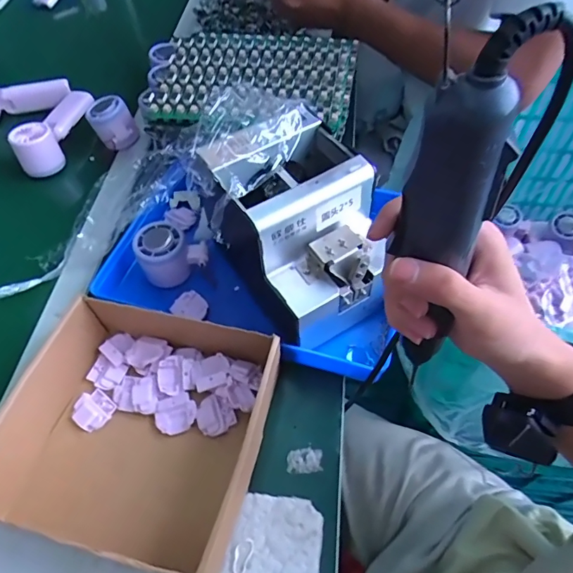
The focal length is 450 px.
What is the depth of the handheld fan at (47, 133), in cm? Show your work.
Edge pixels: (12, 150), (94, 98)
Actual size ≈ 13.9 cm
Size in the image = √((94 − 12)² + (150 − 98)²) = 97 px
Depth = focal length × actual size / size in the image = 450 × 13.9 / 97 = 64.5 cm
